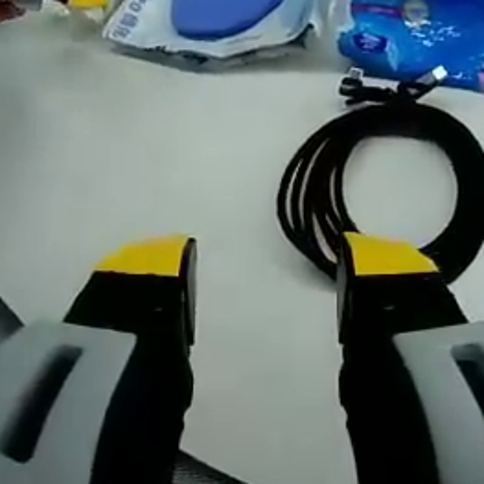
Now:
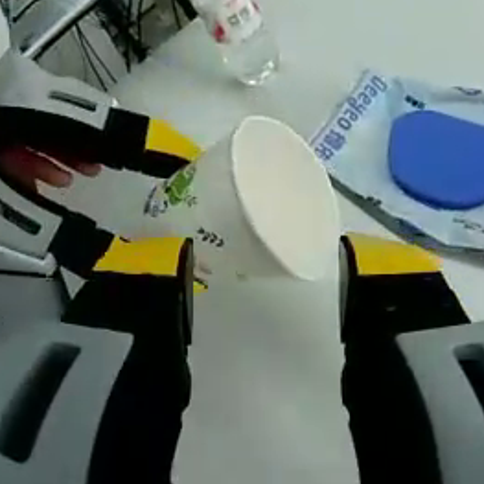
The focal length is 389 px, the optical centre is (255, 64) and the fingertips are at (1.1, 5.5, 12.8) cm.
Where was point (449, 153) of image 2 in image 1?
out of view
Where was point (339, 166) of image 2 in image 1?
[134, 37]
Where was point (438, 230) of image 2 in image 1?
[215, 50]
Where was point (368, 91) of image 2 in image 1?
out of view
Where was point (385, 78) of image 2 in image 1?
out of view
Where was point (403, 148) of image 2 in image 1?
[183, 9]
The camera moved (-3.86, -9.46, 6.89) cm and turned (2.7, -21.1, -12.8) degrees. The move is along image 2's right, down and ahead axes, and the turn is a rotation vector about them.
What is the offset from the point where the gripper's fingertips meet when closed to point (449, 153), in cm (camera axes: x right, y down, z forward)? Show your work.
Same point in image 1: out of view, so can't triangulate
Depth: about 24.5 cm
Right of the camera: about 13.7 cm
Down from the camera: about 6.3 cm
From the fingertips = (right, down, depth) - fingertips = (13.7, 6.3, 24.5) - (1.1, 5.5, 12.8) = (12.6, 0.8, 11.7) cm
Between the fingers? no
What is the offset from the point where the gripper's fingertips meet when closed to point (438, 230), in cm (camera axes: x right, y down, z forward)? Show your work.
Same point in image 1: (215, 50)
Lens distortion: too large to triangulate
Depth: about 20.5 cm
Right of the camera: about 11.3 cm
Down from the camera: about 10.3 cm
From the fingertips = (right, down, depth) - fingertips = (11.3, 10.3, 20.5) - (1.1, 5.5, 12.8) = (10.2, 4.8, 7.7) cm
Between the fingers? no
